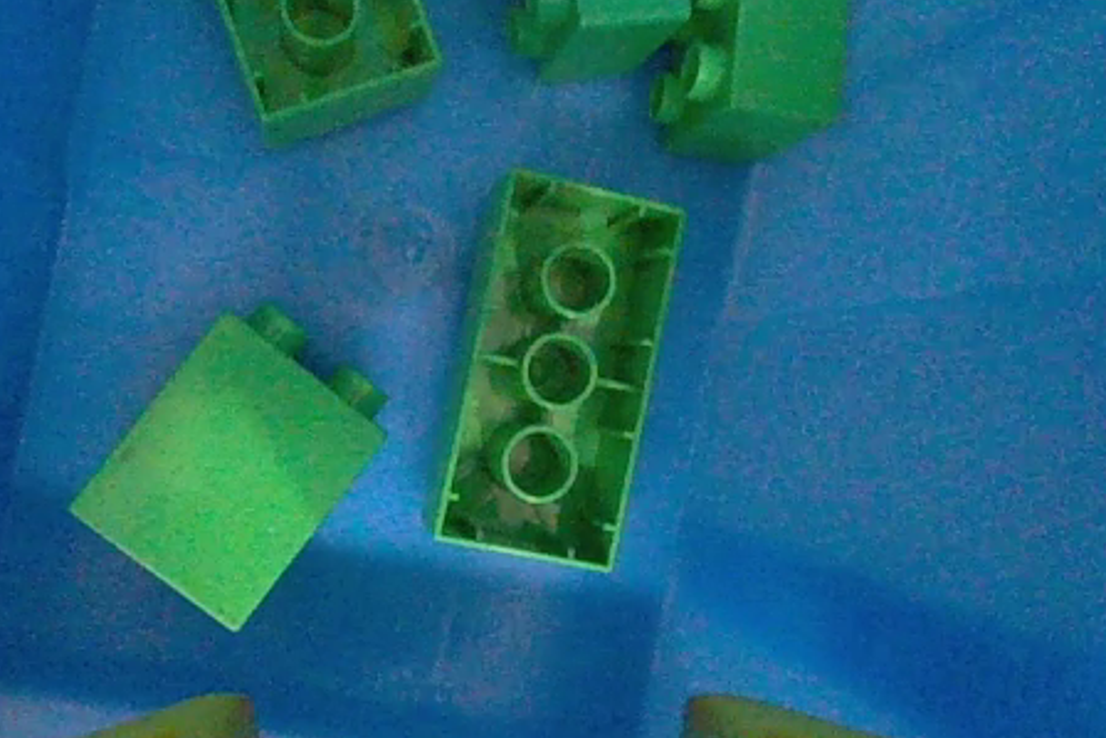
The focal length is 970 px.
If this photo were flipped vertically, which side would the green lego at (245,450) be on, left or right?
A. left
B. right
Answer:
A
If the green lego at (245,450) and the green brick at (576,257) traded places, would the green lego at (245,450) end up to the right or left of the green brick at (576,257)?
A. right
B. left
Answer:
A
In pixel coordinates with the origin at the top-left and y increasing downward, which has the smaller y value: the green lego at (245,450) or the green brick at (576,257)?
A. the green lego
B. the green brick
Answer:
B
